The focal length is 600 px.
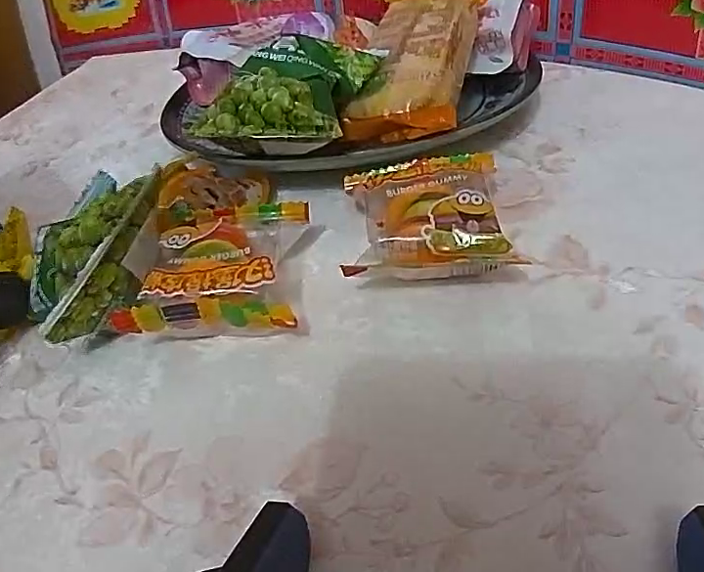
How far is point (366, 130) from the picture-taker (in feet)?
0.696

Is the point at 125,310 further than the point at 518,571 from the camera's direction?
Yes

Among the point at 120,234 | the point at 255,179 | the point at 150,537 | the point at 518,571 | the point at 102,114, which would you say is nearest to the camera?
the point at 518,571

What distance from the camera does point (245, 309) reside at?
0.161m

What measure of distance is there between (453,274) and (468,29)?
116mm

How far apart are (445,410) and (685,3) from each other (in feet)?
0.843

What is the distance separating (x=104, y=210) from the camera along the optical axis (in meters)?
0.169

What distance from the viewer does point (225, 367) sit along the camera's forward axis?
0.164 metres

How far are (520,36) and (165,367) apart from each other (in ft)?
0.672

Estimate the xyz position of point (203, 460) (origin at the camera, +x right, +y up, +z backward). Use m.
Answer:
(-0.038, -0.041, -0.141)

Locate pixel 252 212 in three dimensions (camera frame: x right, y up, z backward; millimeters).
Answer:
(-32, 23, -189)

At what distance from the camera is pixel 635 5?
269 millimetres

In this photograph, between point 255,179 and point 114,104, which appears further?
point 114,104

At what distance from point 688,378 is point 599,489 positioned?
0.042 meters

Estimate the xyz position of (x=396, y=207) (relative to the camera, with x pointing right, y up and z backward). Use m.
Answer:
(0.013, 0.023, -0.178)

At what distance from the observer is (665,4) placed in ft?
0.850

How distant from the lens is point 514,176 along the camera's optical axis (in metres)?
0.216

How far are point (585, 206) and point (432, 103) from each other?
65 mm

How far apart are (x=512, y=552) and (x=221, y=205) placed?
14.2 centimetres

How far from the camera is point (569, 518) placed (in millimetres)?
113

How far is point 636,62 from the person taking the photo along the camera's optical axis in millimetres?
288

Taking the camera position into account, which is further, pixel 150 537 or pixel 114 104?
pixel 114 104

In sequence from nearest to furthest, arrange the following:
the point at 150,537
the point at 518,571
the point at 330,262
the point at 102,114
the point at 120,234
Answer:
the point at 518,571 < the point at 150,537 < the point at 120,234 < the point at 330,262 < the point at 102,114
